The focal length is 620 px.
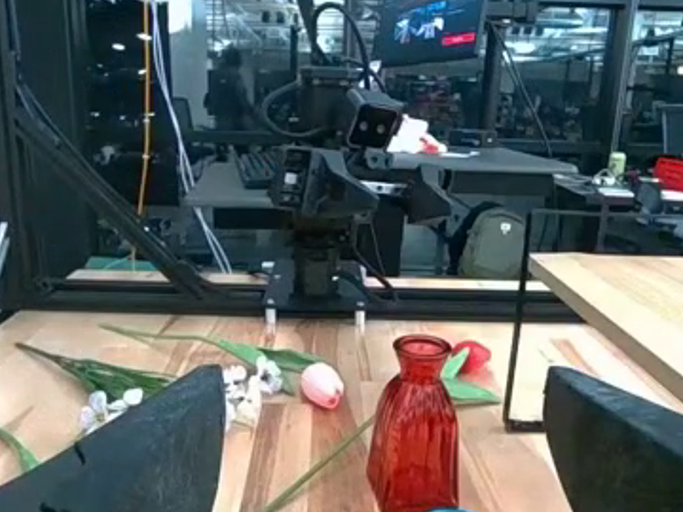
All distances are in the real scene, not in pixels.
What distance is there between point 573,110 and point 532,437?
3.359 m

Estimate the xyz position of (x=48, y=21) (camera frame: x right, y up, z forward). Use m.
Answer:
(-1.311, 1.045, 2.775)

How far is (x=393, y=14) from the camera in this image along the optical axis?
152.7 cm

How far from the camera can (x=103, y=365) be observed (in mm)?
563

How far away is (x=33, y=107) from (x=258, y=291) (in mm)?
344

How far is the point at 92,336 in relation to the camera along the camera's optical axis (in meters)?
0.664

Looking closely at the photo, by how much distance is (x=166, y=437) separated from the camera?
0.077m

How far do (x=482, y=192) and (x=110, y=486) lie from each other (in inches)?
48.93

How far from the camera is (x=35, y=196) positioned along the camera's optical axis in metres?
0.746

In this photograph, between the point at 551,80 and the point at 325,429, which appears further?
the point at 551,80

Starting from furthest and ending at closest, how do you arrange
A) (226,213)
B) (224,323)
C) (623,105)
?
(623,105) > (226,213) > (224,323)

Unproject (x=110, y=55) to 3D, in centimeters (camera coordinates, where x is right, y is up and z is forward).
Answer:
(-129.1, 111.7, 347.9)

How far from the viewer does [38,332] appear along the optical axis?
0.670m

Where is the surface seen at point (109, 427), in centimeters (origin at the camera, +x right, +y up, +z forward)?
(-3.0, -2.2, 7.9)

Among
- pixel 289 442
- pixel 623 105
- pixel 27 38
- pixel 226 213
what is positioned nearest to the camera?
pixel 289 442

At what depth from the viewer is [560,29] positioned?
3.442m

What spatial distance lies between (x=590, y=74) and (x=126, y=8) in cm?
259.9

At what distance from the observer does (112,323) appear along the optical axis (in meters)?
0.706

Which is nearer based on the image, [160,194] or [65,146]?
[65,146]

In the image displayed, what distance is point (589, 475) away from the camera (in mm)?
90

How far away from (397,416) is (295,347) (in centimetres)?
28.5

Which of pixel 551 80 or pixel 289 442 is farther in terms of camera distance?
pixel 551 80

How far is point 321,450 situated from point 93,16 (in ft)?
11.747
